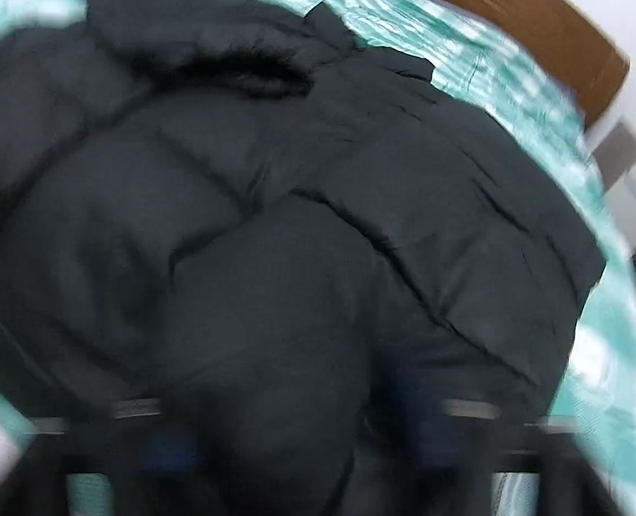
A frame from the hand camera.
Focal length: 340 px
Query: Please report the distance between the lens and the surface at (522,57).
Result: 44.4 in
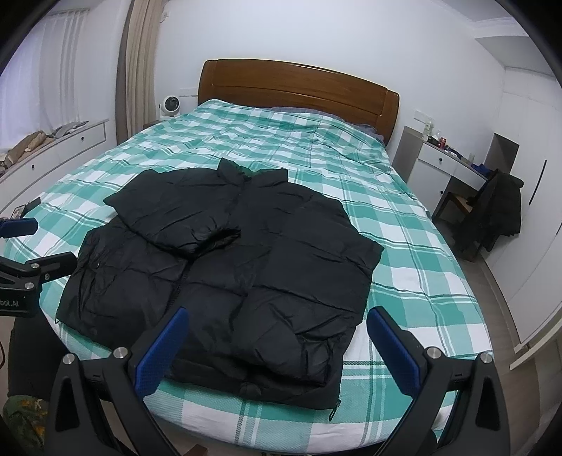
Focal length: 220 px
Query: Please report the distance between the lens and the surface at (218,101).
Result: 60.6 in
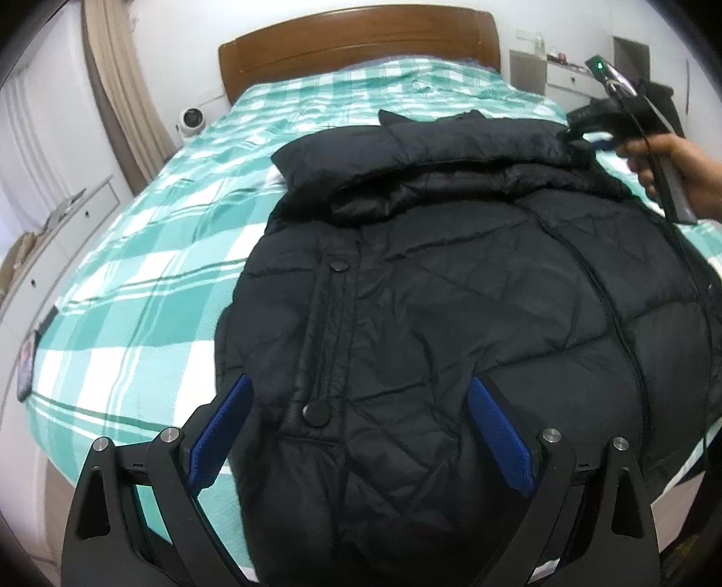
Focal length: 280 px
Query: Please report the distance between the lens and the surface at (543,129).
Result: 9.6 in
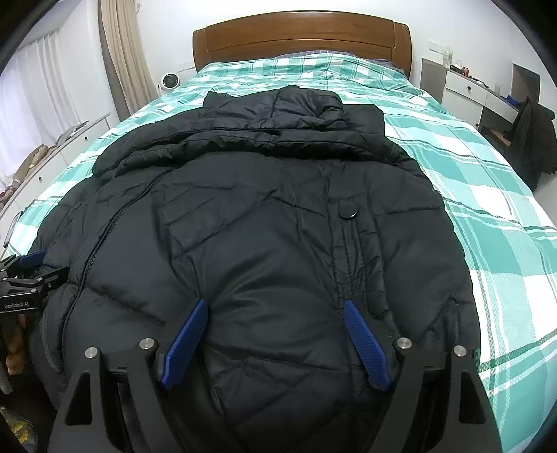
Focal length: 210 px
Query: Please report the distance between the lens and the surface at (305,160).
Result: 7.8 in
